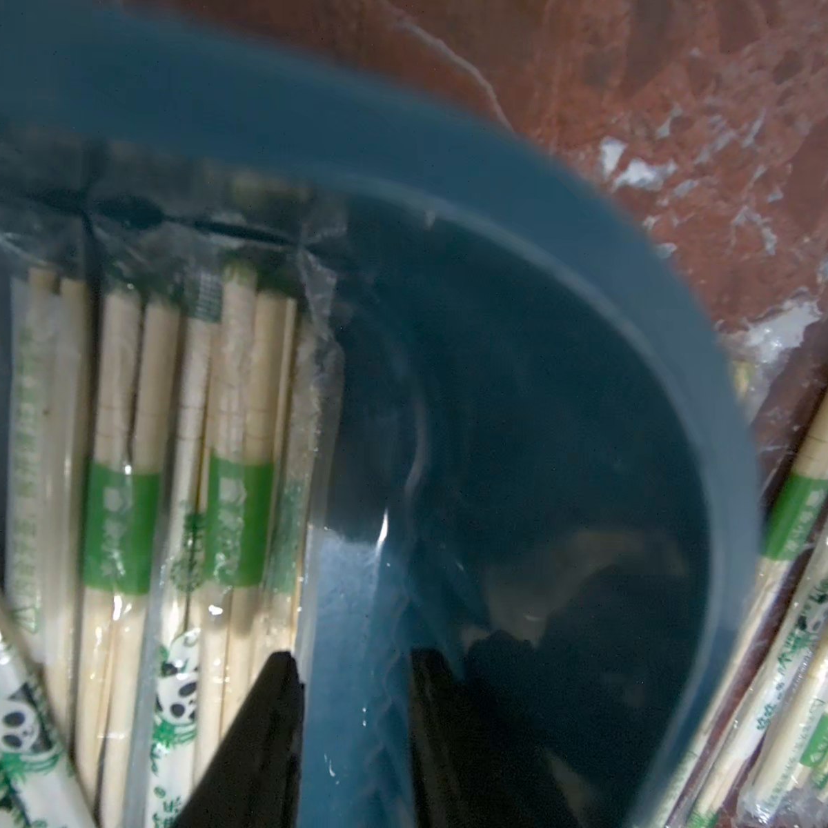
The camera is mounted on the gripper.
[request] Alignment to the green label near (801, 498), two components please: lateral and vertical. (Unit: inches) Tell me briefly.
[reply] That's 5 inches right and 0 inches up.
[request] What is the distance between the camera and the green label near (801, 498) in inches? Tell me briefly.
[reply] 5 inches or so.
